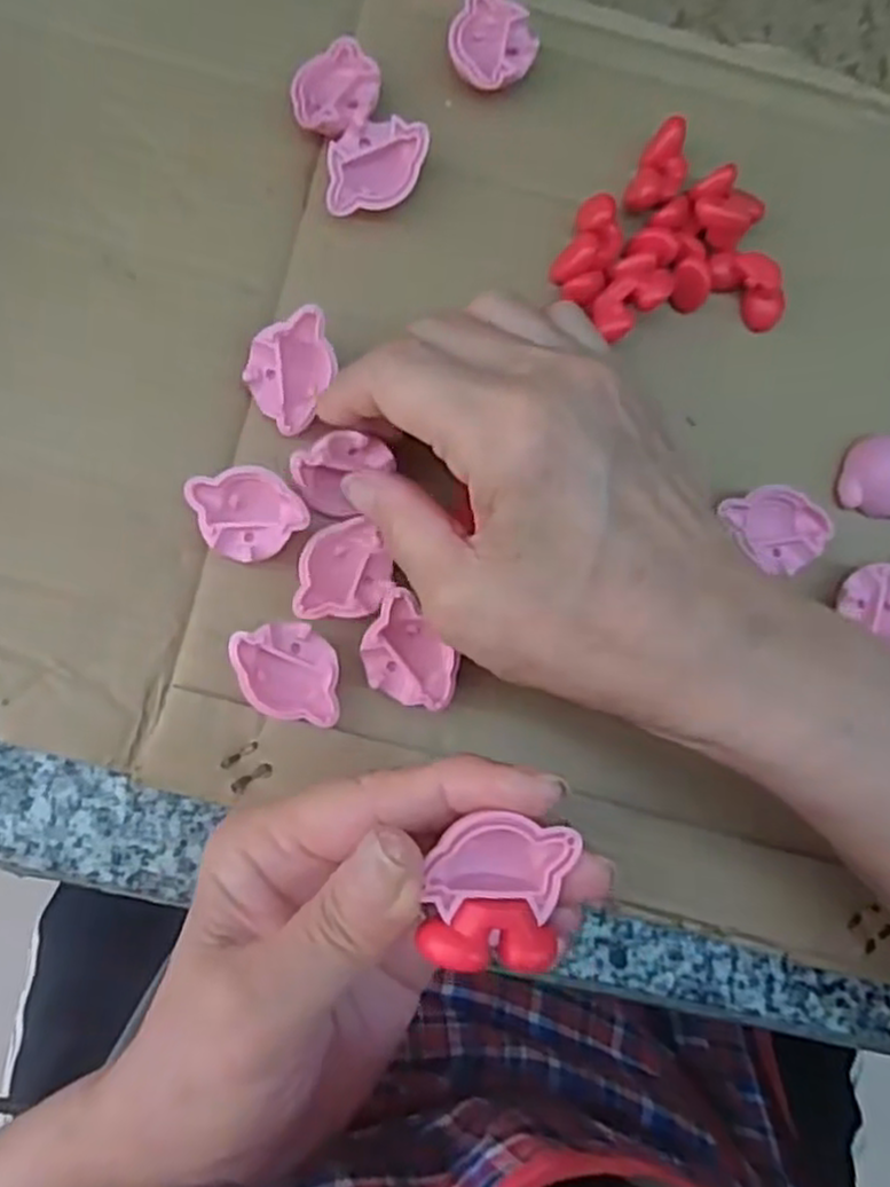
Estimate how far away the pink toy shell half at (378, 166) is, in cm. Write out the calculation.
Opposite edges: (325, 155), (427, 154)
Real span ~ 3.3 cm
Span in the image = sqrt((427 - 325)**2 + (155 - 154)**2) = 102 px
Focal length ~ 840 px
Depth = focal length * real span / span in the image = 840 * 3.3 / 102 = 27.2 cm
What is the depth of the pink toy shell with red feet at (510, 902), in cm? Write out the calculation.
Opposite edges: (424, 864), (577, 864)
Real span ~ 3.4 cm
Span in the image = 577 - 424 = 153 px
Depth = focal length * real span / span in the image = 840 * 3.4 / 153 = 18.7 cm
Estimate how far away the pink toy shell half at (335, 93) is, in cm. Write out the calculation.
Opposite edges: (296, 121), (376, 62)
Real span ~ 3.3 cm
Span in the image = sqrt((376 - 296)**2 + (121 - 62)**2) = 99 px
Depth = focal length * real span / span in the image = 840 * 3.3 / 99 = 28.0 cm
